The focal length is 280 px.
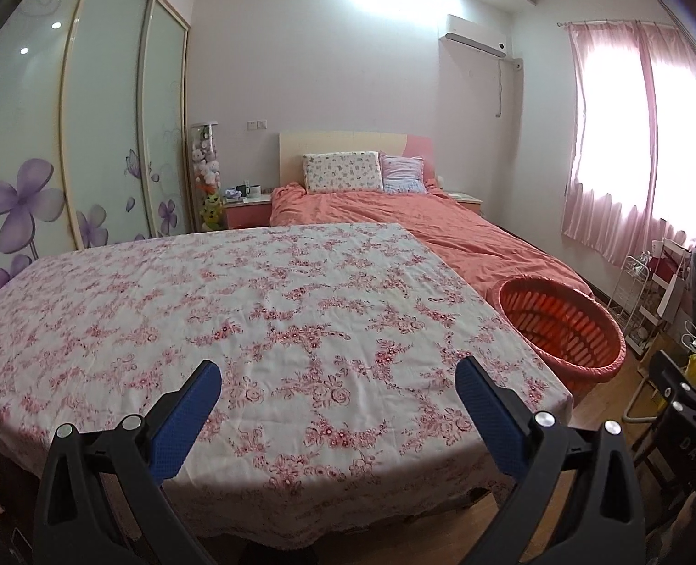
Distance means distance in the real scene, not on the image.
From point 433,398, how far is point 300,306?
0.204m

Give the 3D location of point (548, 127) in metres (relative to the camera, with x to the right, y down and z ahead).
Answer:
(2.113, -1.611, 2.061)

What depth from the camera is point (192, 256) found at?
1.633 ft

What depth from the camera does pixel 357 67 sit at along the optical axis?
207.8 centimetres

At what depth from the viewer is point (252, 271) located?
0.443 meters

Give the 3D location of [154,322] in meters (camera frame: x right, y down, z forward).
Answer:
(-0.252, 0.053, 0.306)

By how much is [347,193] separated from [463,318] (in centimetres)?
205.6

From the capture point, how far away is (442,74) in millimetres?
2214

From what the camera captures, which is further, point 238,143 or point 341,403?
point 238,143

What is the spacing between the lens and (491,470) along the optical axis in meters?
0.206

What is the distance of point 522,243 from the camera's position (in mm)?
1421

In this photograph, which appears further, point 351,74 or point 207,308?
point 351,74

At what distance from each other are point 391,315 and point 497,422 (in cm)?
27.5

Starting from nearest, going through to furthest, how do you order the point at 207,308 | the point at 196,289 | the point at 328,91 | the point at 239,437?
the point at 239,437 < the point at 207,308 < the point at 196,289 < the point at 328,91

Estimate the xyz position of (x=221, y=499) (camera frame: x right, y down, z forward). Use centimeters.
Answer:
(-9.3, 16.2, 14.9)

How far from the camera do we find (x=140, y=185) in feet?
4.581

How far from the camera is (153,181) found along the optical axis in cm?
153.6

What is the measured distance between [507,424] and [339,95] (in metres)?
2.754

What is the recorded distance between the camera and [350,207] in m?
1.889

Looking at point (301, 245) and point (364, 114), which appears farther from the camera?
point (364, 114)

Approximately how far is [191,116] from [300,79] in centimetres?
104.8

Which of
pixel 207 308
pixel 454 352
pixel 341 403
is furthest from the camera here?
pixel 207 308

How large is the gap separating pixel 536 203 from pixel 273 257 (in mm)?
3063
